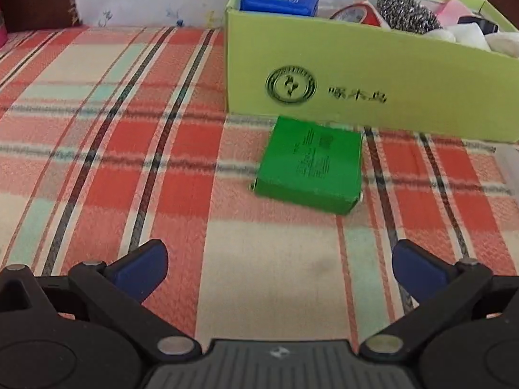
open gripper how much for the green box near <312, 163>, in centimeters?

6.2 centimeters

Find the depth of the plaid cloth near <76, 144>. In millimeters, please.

234 millimeters

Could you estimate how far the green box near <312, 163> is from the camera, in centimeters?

22.0 centimeters

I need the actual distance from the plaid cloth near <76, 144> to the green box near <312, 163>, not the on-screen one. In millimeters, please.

173 millimeters

